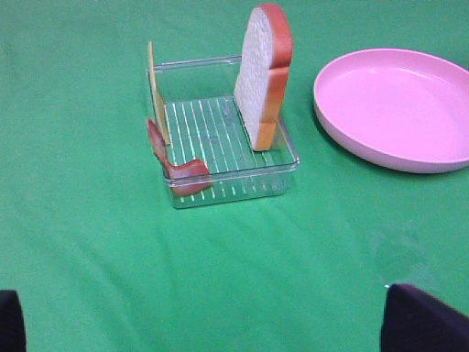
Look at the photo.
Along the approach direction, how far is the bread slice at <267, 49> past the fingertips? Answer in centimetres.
36.4 cm ahead.
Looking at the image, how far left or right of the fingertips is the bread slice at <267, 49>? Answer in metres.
Roughly 0.067 m right.
